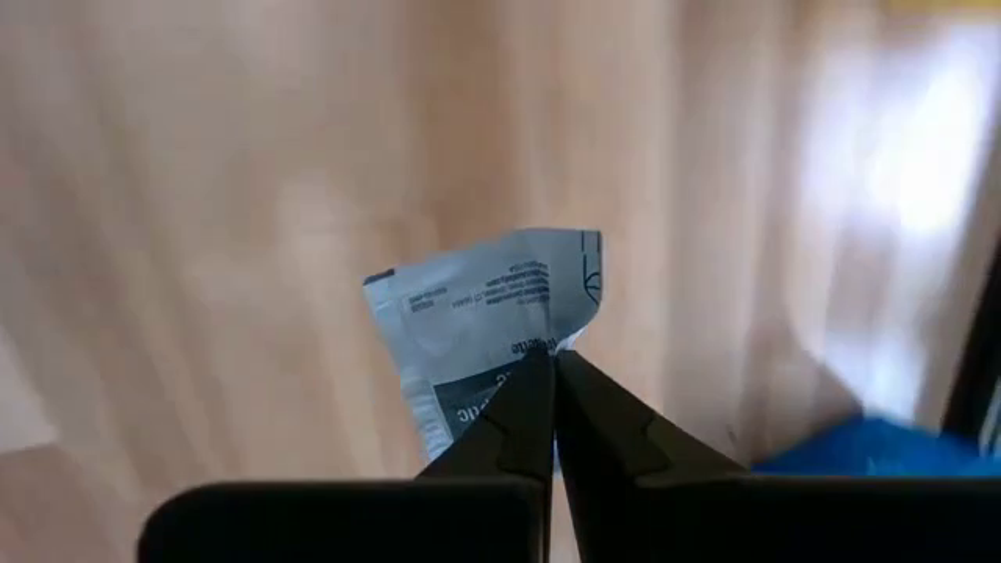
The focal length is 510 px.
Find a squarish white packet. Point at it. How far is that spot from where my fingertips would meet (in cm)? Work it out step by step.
Where the fingertips would meet: at (556, 367), depth ≈ 10.9 cm
Squarish white packet: at (502, 297), depth ≈ 10.5 cm
Ahead = object depth - fingertip depth = 10.5 - 10.9 = -0.4 cm
Right of the fingertips ≈ -1.2 cm
Down from the fingertips ≈ -1.5 cm
Distance = √(ahead² + right² + down²) = √((-0.4)² + (-1.2)² + (-1.5)²) = 2.0 cm
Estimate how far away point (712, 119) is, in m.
0.19
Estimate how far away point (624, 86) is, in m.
0.17
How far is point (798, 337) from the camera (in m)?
0.24
